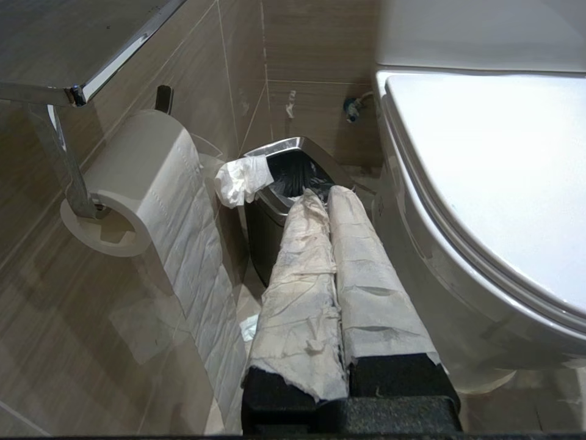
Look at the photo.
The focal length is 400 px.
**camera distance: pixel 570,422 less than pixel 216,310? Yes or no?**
no

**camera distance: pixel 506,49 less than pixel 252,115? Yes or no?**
yes

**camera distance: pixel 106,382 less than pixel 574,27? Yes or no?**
yes

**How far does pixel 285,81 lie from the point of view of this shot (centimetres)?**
121.5

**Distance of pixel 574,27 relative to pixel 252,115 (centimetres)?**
69.2

